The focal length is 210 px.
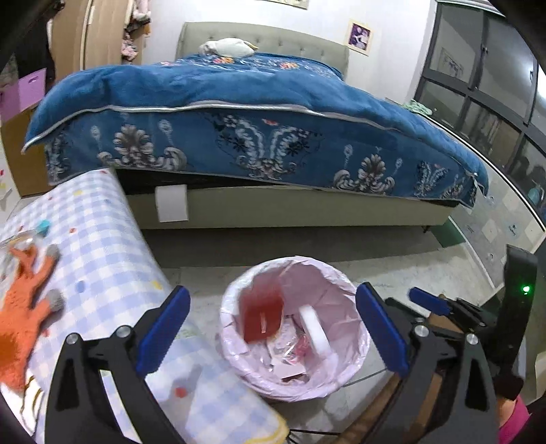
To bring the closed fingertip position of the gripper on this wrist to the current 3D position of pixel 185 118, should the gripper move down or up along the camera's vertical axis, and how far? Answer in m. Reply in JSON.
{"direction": "up", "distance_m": 0.250}

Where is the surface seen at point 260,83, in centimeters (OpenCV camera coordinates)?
(-2.4, -29.3, 34.3)

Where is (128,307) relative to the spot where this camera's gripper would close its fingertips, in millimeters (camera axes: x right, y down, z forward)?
(-130, 35, 19)

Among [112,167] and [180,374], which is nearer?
[180,374]

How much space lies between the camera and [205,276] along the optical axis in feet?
2.13

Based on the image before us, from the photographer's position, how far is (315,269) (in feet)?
1.34

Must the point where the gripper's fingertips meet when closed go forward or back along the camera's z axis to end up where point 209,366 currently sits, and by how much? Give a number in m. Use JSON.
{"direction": "forward", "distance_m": 0.024}

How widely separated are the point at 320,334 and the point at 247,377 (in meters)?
0.19

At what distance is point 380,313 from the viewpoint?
0.08 m

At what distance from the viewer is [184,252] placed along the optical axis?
2.281 ft

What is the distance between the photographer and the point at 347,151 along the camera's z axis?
0.46m

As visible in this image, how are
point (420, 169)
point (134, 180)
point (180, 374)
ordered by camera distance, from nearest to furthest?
point (180, 374), point (134, 180), point (420, 169)

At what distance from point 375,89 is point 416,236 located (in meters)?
2.08

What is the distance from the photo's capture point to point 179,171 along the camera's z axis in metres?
0.44

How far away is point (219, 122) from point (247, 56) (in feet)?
5.55

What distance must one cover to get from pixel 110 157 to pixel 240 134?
1.016 feet

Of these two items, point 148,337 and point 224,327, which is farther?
point 224,327

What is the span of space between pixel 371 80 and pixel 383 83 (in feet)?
0.75

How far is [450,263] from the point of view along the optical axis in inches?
36.45

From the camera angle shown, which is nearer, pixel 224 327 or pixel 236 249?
pixel 224 327

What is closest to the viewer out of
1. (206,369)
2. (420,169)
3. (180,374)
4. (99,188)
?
(180,374)

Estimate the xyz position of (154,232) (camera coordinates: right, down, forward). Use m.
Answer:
(-0.458, 0.007, 0.723)

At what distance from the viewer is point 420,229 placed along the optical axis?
109.0cm

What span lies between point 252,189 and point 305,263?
0.25 m

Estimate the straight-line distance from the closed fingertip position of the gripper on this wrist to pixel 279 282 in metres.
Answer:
0.31

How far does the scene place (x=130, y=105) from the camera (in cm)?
27.6

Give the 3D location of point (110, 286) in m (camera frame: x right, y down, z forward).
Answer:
(-0.157, 0.054, 0.154)
